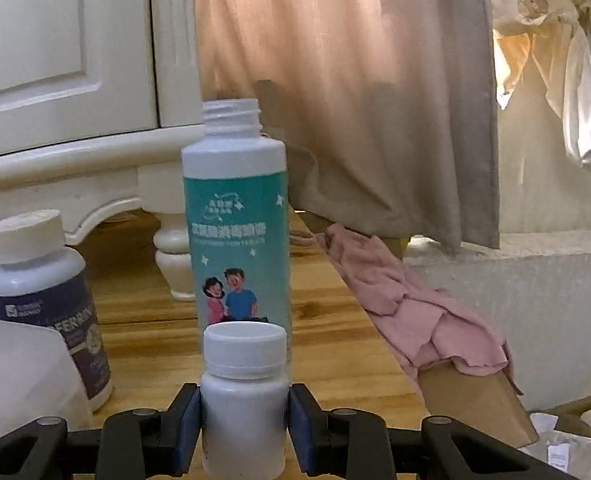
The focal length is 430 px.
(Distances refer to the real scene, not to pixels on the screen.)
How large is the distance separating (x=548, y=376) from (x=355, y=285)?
84.5cm

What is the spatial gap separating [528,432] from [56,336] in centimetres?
54.8

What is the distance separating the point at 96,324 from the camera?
8.44 inches

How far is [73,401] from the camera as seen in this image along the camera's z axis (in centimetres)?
11.8

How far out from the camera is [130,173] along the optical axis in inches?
12.30

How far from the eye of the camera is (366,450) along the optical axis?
77 millimetres

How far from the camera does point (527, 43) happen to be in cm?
76.1

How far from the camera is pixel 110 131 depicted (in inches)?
11.66

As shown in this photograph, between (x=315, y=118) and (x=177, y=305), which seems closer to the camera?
(x=177, y=305)

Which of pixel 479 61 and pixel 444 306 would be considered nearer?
pixel 444 306

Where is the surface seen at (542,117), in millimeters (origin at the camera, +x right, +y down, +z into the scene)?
(631, -325, 948)

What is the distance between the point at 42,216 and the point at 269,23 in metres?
0.694

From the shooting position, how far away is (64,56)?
0.275 metres

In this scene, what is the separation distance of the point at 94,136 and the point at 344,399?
0.833 feet

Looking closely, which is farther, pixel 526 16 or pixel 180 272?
pixel 526 16

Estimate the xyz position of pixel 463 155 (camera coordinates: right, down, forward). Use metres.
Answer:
(0.334, -0.174, 0.809)

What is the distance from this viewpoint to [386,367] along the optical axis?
257 millimetres

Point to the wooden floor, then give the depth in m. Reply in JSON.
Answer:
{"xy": [152, 311], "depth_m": 0.338}
